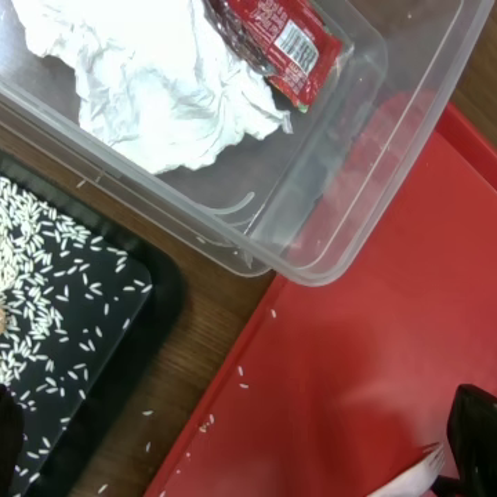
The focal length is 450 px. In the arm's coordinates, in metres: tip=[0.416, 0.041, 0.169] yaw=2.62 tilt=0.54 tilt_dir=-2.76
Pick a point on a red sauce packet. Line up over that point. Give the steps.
Red sauce packet: pixel (300, 47)
Going straight down, the gripper lands at: (127, 294)
Gap right in the picture ~ 0.100 m
Gap up in the picture ~ 0.150 m
Picture right, in the arm's axes = (cos(yaw), sin(yaw)) = (cos(2.62), sin(2.62)) = (-0.867, 0.498)
Picture up, in the arm's axes = (-sin(yaw), cos(yaw)) = (-0.498, -0.867)
Move = gap right * picture right + gap up * picture up = 0.100 * (-0.867, 0.498) + 0.150 * (-0.498, -0.867) = (-0.161, -0.080) m
Target = tip + move = (0.416, 0.041) + (-0.161, -0.080) = (0.255, -0.039) m
Distance to move = sqrt((-0.161)**2 + (-0.080)**2) = 0.180 m
Lined up already (within 0.02 m)? 0.180 >= 0.02, so no
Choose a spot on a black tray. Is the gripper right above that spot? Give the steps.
Black tray: pixel (149, 309)
Going straight down, the gripper lands at: (127, 294)
Gap right in the picture ~ 0.013 m
Gap up in the picture ~ -0.010 m
Picture right, in the arm's axes = (cos(yaw), sin(yaw)) = (cos(2.62), sin(2.62)) = (-0.867, 0.498)
Picture up, in the arm's axes = (-sin(yaw), cos(yaw)) = (-0.498, -0.867)
Move = gap right * picture right + gap up * picture up = 0.013 * (-0.867, 0.498) + (-0.010) * (-0.498, -0.867) = (-0.006, 0.015) m
Target = tip + move = (0.416, 0.041) + (-0.006, 0.015) = (0.410, 0.056) m
Distance to move = sqrt((-0.006)**2 + 0.015**2) = 0.016 m
Lined up (within 0.02 m)? 0.016 < 0.02, so yes
